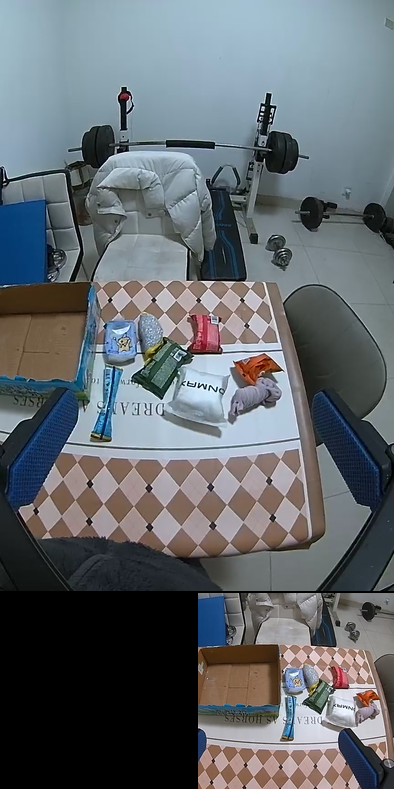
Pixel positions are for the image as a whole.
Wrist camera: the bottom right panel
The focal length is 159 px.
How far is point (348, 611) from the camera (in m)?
2.064
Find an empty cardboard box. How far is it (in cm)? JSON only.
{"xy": [235, 683], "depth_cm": 63.6}
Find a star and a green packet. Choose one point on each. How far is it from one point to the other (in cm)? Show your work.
Star: pixel (294, 681), depth: about 62.2 cm
Green packet: pixel (319, 697), depth: about 58.6 cm
Offset across the image: about 11.3 cm
Depth offset = 62.2 - 58.6 = 3.6 cm
Distance = sqrt(offset across the image^2 + depth offset^2) = sqrt(11.3^2 + 3.6^2) = 11.9 cm
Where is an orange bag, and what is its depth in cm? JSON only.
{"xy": [367, 697], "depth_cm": 54.8}
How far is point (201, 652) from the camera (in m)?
0.617
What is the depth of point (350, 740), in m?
0.094
